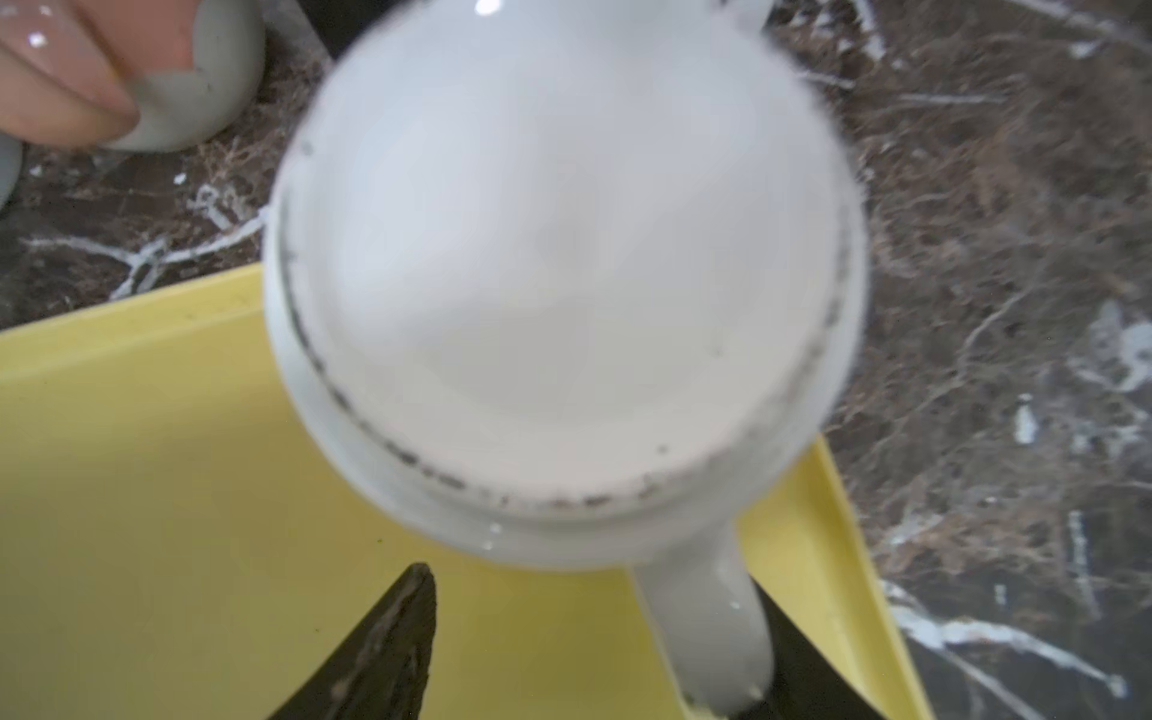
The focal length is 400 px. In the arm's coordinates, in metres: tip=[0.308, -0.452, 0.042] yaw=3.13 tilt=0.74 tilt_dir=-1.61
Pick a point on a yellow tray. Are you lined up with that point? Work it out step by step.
Yellow tray: at (198, 561)
Going straight down, the gripper lands at: (565, 573)
Error right in the image ~ -0.107 m
Error up in the image ~ 0.004 m
Image right, in the arm's axes = (cos(yaw), sin(yaw)) = (cos(3.13), sin(3.13)) = (-1.000, 0.012)
Image up, in the arm's axes = (-sin(yaw), cos(yaw)) = (-0.012, -1.000)
Move = error right * image right + error up * image up = -0.107 * (-1.000, 0.012) + 0.004 * (-0.012, -1.000) = (0.107, -0.005) m
Goal = tip + move = (0.308, -0.452) + (0.107, -0.005) = (0.415, -0.457) m
Distance to move = sqrt(0.107**2 + (-0.005)**2) = 0.107 m
Lined up (within 0.02 m)? 0.107 >= 0.02, so no
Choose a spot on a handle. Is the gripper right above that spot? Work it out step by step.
Handle: at (698, 596)
Going straight down, the gripper lands at: (565, 573)
Error right in the image ~ 0.018 m
Error up in the image ~ 0.008 m (as if seen from straight overhead; perspective puts the point's pixel below the landing spot)
Image right, in the arm's axes = (cos(yaw), sin(yaw)) = (cos(3.13), sin(3.13)) = (-1.000, 0.012)
Image up, in the arm's axes = (-sin(yaw), cos(yaw)) = (-0.012, -1.000)
Move = error right * image right + error up * image up = 0.018 * (-1.000, 0.012) + 0.008 * (-0.012, -1.000) = (-0.018, -0.008) m
Goal = tip + move = (0.308, -0.452) + (-0.018, -0.008) = (0.290, -0.460) m
Distance to move = sqrt((-0.018)**2 + (-0.008)**2) = 0.01970 m
Lined up (within 0.02 m)? 0.01970 < 0.02, so yes
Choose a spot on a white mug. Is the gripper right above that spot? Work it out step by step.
White mug: at (566, 243)
Going straight down, the gripper lands at: (565, 573)
Error right in the image ~ -0.002 m
Error up in the image ~ 0.049 m
Image right, in the arm's axes = (cos(yaw), sin(yaw)) = (cos(3.13), sin(3.13)) = (-1.000, 0.012)
Image up, in the arm's axes = (-sin(yaw), cos(yaw)) = (-0.012, -1.000)
Move = error right * image right + error up * image up = -0.002 * (-1.000, 0.012) + 0.049 * (-0.012, -1.000) = (0.001, -0.049) m
Goal = tip + move = (0.308, -0.452) + (0.001, -0.049) = (0.309, -0.501) m
Distance to move = sqrt(0.001**2 + (-0.049)**2) = 0.049 m
Lined up (within 0.02 m)? 0.049 >= 0.02, so no
